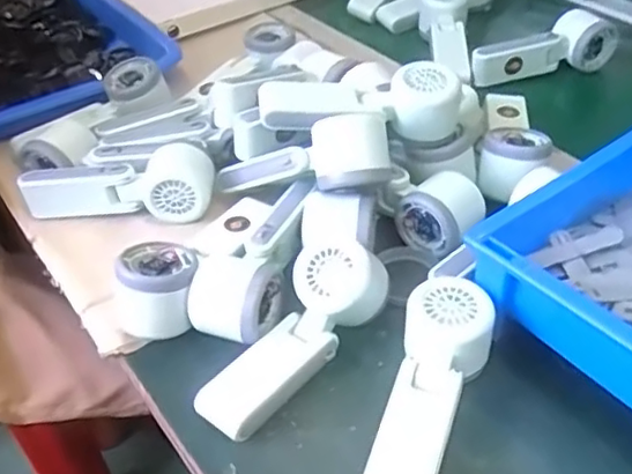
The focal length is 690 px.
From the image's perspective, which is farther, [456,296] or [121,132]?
[121,132]

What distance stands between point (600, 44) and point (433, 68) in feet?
0.99

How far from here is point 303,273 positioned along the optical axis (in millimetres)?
490

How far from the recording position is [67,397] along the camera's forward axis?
791 mm

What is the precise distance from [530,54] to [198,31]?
413mm

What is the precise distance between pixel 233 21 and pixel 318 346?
559 millimetres

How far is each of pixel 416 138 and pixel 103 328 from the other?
11.65 inches

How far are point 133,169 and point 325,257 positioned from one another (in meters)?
0.22

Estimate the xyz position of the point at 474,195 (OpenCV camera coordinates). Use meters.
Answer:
(0.126, -0.033, 0.547)

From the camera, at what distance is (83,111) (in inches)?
27.70

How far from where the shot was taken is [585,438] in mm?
435

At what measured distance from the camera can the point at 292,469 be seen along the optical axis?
1.399 ft

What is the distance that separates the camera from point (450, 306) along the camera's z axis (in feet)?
1.50

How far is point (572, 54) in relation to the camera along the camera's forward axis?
776mm

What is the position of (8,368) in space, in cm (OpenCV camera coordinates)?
(-33.7, 14.4, 76.1)

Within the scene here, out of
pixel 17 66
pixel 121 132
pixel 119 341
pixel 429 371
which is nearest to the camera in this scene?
pixel 429 371

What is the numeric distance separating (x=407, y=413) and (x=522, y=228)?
15.9cm

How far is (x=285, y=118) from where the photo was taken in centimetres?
56.2

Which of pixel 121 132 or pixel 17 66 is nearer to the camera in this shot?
pixel 121 132

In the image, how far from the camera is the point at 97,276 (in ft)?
1.83

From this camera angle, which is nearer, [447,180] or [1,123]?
[447,180]

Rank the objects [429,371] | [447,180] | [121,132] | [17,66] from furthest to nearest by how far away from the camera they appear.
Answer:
[17,66]
[121,132]
[447,180]
[429,371]

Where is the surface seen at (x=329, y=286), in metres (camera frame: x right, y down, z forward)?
(0.010, 0.034, 0.484)
